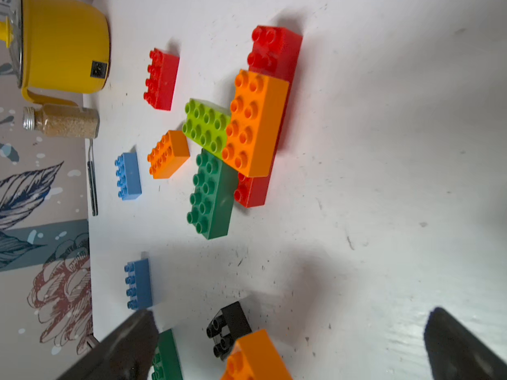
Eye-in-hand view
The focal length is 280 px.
Up or down in the image: which way must the small black square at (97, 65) move to reach the green brick at (215, 179)? Down.
In the frame, is the green brick at (215, 179) to the right or to the left of the small black square? Right.
For a robot that picked up the orange brick at (261, 91), which way would it carry it to reach the small black square, left or right in the frame? Left.
If the robot picked up the small black square and set it down at the orange brick at (261, 91), would the object move farther from the camera or closer to the camera? Closer.
